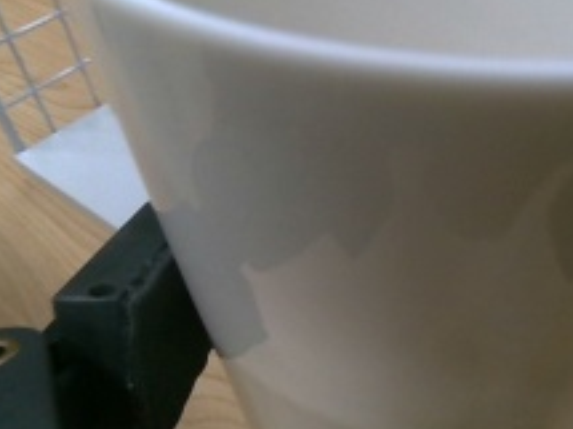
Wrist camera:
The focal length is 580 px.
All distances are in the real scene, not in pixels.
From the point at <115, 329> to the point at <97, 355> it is 0.2in.
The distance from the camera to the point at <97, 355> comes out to 2.8in.
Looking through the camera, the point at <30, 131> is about 12.2in away.
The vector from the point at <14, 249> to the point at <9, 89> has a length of 5.2in.
